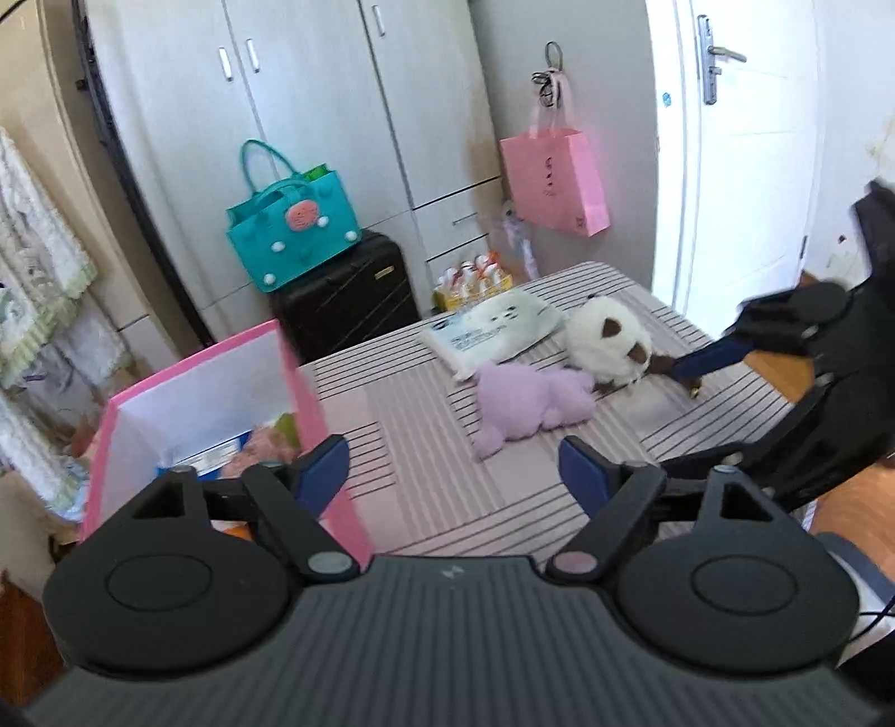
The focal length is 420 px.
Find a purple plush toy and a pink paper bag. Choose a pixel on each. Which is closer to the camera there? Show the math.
Purple plush toy: pixel (523, 400), depth ≈ 33.6 cm
Pink paper bag: pixel (551, 165), depth ≈ 96.2 cm
Depths: 33.6 < 96.2
Answer: purple plush toy
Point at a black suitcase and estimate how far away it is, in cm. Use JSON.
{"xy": [358, 296], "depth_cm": 100.8}
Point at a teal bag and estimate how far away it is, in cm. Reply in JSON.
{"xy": [300, 223], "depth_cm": 87.3}
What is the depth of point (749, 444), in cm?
15.3
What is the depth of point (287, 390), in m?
0.393
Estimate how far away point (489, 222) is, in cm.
138.4
